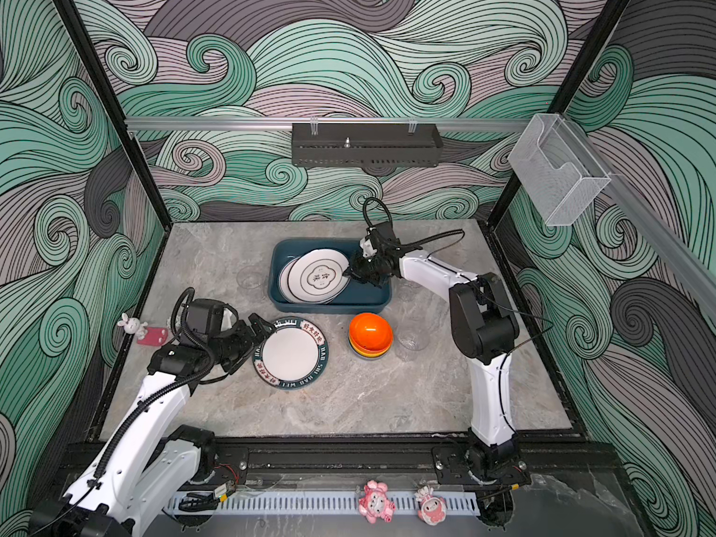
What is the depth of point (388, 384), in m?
0.873
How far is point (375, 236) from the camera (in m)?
0.841
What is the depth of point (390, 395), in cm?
86.0
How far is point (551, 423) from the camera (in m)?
0.814
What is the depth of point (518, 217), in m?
1.144
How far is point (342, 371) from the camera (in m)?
0.895
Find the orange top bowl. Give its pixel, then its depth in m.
(369, 332), 0.920 m
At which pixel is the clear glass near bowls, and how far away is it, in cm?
(408, 343), 94.1 cm
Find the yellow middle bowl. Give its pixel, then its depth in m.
(359, 351), 0.869 m
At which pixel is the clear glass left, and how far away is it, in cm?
(253, 283), 104.4 cm
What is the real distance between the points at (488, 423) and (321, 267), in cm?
59.0
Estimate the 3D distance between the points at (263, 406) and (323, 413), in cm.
14.7
